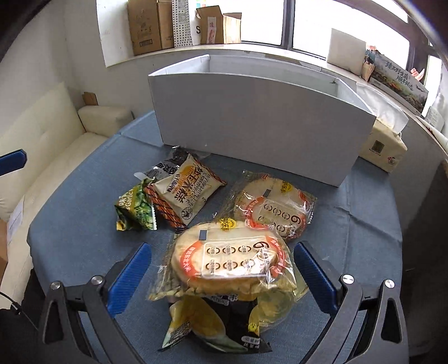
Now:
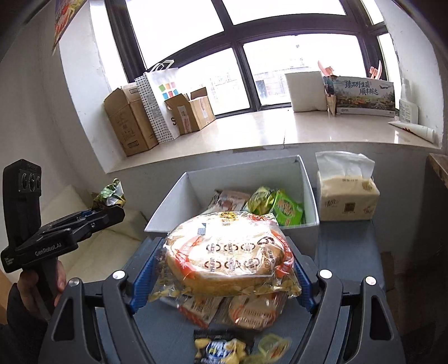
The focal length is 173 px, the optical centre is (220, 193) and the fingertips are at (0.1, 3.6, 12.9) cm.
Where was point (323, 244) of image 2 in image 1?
[351, 172]
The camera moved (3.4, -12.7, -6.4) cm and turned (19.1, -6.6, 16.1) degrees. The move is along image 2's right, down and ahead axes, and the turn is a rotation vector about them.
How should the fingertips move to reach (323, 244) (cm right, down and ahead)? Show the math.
Same point in image 1: (351, 172)
Lens distortion: too large to triangulate
Depth ≈ 28.1 cm
Right of the camera ≈ 19.8 cm
Down from the camera ≈ 9.9 cm
From the fingertips = (right, down, depth) - fingertips = (19.8, 9.9, 28.1) - (0.1, 3.6, 12.9) = (19.7, 6.3, 15.2) cm
Would closing now pinch that exact spot? no
